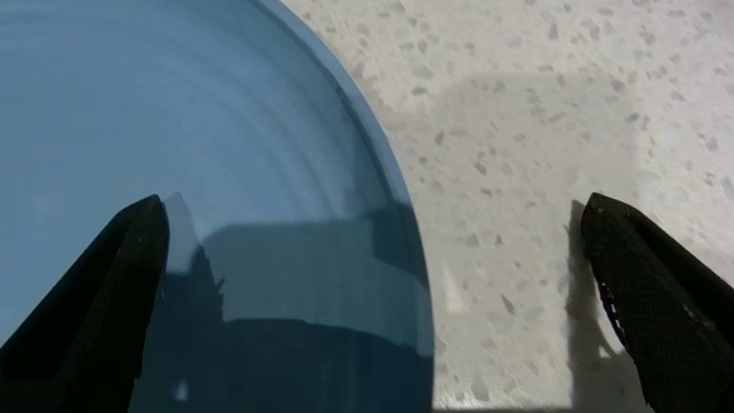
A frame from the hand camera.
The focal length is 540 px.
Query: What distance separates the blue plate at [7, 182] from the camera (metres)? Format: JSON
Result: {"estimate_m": 0.135}
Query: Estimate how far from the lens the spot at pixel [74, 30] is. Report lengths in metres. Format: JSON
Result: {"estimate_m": 0.142}
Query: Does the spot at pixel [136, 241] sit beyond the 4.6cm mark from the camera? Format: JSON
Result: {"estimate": true}
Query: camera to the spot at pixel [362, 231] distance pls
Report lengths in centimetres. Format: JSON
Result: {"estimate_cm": 12.4}
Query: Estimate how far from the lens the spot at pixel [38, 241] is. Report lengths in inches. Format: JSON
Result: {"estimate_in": 5.2}
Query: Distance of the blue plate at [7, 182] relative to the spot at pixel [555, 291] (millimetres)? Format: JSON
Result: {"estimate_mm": 139}
